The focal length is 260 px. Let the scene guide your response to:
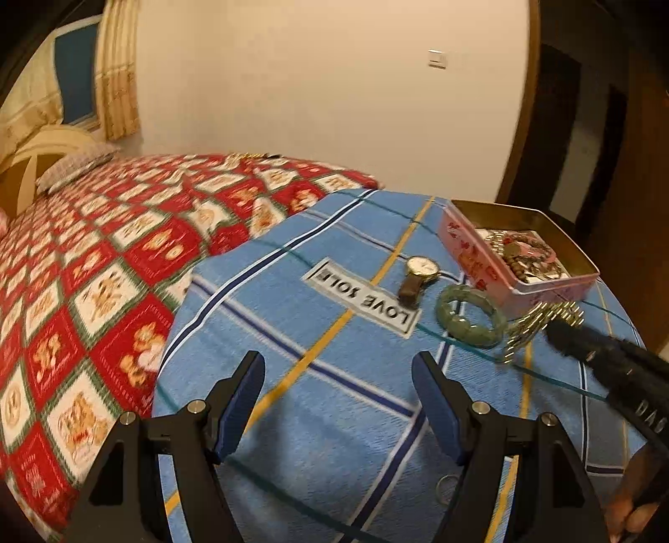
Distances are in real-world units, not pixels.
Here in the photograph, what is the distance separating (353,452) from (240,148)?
75.54 inches

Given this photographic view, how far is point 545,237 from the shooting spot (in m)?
0.31

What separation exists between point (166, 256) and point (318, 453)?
25.7 cm

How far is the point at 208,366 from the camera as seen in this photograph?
0.15 meters

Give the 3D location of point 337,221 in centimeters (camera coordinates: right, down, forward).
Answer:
(0.0, -7.6, 28.8)

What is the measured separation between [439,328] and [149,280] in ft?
0.93

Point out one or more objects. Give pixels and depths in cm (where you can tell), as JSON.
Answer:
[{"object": "green bangle", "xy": [469, 315]}, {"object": "dark doorway", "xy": [586, 146]}, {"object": "red patterned quilt", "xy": [104, 272]}, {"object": "small metal ring", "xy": [447, 489]}, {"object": "blue plaid cloth", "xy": [334, 417], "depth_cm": 13.6}, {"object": "brown-strap watch", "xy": [418, 275], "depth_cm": 23.4}]

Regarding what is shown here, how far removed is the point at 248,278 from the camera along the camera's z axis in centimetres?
19.6

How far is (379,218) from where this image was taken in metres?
0.31

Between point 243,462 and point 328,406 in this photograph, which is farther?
point 328,406

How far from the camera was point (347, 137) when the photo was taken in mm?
1267

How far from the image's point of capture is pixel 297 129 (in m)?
1.33

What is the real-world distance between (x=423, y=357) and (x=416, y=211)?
0.27 m

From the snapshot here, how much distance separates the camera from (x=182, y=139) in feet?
5.42

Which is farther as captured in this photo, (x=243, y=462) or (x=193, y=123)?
(x=193, y=123)

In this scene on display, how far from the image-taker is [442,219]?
0.952 feet

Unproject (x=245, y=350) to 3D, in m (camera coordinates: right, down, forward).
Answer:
(-0.060, 0.041, 0.158)

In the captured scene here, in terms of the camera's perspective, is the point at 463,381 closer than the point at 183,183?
Yes
